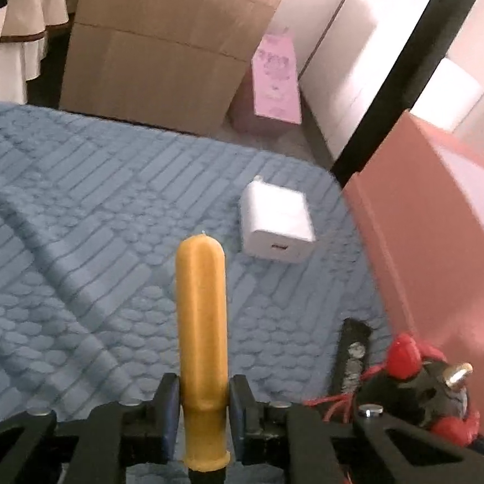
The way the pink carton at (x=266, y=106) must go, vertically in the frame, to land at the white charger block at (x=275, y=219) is down.
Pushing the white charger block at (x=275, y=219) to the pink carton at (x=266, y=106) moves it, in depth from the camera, farther
